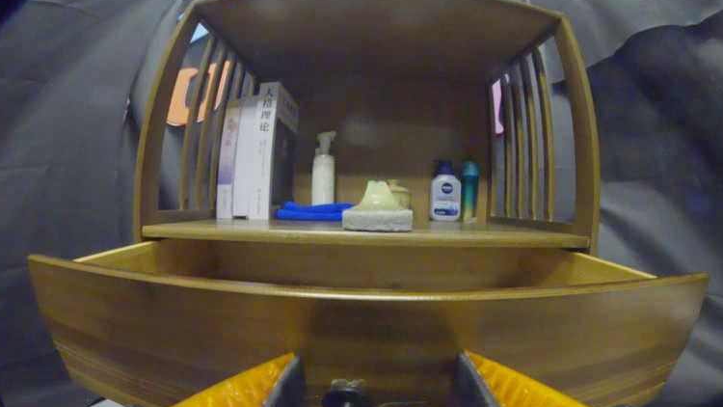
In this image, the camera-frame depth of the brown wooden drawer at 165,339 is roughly 14cm.
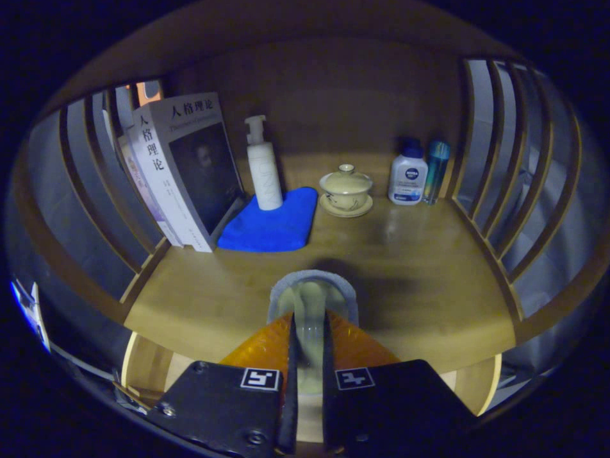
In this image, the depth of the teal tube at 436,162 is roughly 28cm.
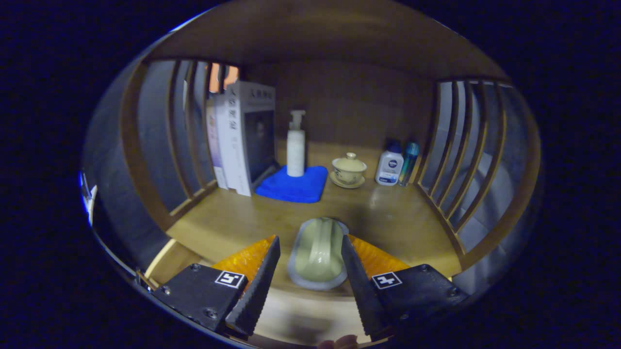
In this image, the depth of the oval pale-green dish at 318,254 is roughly 14cm.
